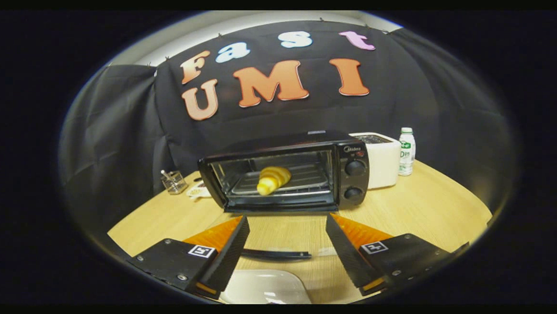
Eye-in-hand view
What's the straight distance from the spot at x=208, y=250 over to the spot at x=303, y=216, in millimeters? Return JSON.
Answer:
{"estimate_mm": 339}
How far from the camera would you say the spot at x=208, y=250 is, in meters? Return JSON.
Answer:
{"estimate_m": 0.060}
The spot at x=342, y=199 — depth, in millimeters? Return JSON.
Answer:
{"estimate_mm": 308}
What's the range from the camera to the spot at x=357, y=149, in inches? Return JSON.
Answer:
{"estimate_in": 10.0}
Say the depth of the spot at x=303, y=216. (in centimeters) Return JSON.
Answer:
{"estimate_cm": 35.8}
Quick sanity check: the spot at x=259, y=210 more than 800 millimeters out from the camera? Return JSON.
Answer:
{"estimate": false}
